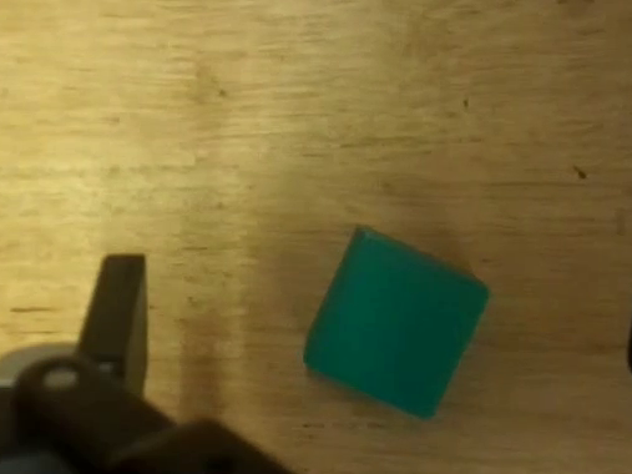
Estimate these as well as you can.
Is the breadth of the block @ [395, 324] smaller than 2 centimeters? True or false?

false

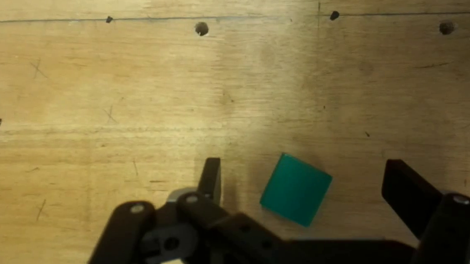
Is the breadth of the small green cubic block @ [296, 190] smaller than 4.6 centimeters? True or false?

true

